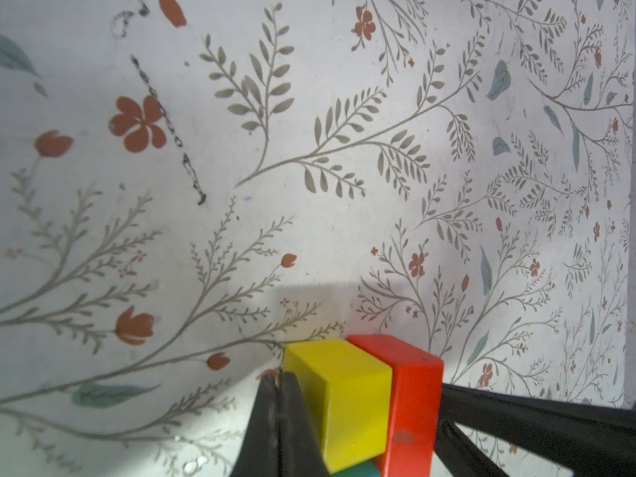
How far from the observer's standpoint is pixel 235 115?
0.309 ft

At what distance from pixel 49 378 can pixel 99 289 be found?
0.027m

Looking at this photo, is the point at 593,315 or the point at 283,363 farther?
the point at 593,315

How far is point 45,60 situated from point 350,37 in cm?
11.3

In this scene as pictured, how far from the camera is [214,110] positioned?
90 mm

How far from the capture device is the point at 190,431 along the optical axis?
0.299 feet

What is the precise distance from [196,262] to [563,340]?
0.328 metres

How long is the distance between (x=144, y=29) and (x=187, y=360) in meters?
0.103

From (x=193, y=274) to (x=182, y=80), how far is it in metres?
0.062

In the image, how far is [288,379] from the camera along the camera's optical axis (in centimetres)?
8.7

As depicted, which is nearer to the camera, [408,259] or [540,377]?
[408,259]

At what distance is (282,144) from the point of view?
0.348ft

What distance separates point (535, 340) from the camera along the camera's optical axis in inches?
9.56

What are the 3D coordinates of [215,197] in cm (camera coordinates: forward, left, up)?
(9.2, 3.7, 1.4)

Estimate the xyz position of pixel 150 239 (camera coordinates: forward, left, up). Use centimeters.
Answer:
(8.1, 5.5, 0.0)

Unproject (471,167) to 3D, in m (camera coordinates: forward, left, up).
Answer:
(0.181, -0.093, 0.041)

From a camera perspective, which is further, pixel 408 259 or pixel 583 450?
pixel 408 259

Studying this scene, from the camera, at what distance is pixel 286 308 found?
111mm

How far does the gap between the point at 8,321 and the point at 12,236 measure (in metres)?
0.022

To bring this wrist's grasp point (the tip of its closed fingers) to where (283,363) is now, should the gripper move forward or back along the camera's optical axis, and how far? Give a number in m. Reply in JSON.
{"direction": "forward", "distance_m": 0.018}

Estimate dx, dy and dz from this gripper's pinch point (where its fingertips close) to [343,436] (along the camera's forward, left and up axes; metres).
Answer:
(-0.003, -0.022, -0.011)

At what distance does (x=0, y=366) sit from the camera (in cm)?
6.1

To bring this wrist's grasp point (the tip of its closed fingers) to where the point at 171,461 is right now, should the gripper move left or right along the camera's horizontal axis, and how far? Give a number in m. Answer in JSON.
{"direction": "left", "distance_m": 0.037}

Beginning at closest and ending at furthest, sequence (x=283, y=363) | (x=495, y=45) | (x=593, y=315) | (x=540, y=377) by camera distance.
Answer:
(x=283, y=363) < (x=495, y=45) < (x=540, y=377) < (x=593, y=315)

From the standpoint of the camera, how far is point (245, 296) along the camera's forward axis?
0.100 m

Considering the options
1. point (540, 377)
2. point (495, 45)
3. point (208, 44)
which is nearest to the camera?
point (208, 44)

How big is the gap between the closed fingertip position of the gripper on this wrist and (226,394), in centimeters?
2.2
